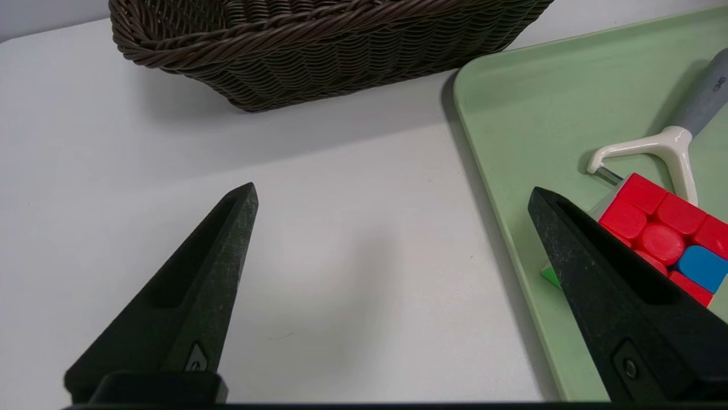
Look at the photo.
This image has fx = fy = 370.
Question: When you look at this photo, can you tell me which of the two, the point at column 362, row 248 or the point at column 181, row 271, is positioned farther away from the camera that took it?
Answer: the point at column 362, row 248

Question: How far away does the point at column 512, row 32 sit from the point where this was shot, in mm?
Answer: around 267 mm

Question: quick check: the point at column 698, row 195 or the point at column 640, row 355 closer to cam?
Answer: the point at column 640, row 355

